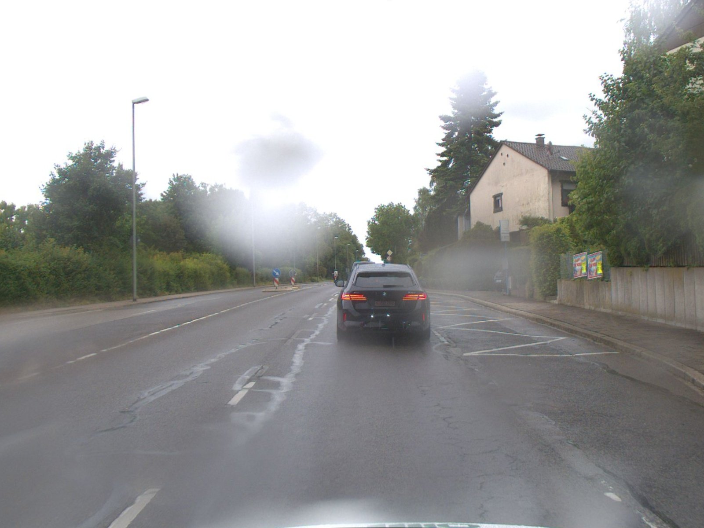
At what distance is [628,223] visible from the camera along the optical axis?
1718 cm

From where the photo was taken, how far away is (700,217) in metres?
12.8

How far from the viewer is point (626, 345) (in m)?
12.6

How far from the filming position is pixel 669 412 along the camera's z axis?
6924 mm

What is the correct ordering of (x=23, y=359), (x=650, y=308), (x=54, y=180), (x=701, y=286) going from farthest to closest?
(x=54, y=180) → (x=650, y=308) → (x=701, y=286) → (x=23, y=359)

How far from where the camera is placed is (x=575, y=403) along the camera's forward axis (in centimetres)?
742

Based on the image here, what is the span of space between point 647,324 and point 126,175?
32129mm

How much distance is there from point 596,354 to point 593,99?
789cm

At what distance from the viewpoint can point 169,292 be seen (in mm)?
49750

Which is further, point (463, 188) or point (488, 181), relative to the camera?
point (463, 188)

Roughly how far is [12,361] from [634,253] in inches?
525

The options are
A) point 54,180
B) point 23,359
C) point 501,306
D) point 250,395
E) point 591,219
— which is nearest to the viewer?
point 250,395

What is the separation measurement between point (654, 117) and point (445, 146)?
48.1m

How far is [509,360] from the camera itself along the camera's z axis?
11004mm

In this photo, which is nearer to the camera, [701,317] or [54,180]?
[701,317]

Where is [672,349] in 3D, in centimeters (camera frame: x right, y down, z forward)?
(513, 130, 1114)

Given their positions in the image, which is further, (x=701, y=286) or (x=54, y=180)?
(x=54, y=180)

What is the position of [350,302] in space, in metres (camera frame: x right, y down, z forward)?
(-0.03, 0.68, 13.21)

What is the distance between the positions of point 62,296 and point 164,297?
14.8 metres

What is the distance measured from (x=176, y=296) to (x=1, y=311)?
21.3 meters

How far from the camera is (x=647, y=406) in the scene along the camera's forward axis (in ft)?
23.7

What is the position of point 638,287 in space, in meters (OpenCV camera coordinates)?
(7.10, 0.56, 17.31)

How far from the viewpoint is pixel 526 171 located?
4601 cm
